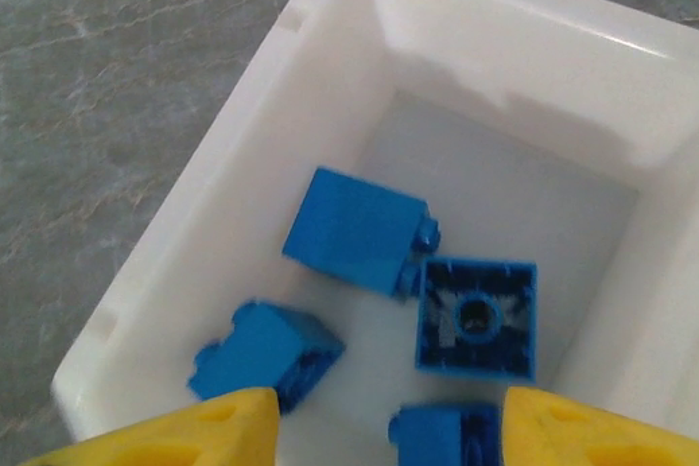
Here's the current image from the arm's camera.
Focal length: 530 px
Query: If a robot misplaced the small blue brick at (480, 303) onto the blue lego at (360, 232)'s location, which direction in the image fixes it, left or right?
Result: right
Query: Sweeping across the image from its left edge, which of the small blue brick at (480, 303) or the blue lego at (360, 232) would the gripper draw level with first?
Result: the blue lego
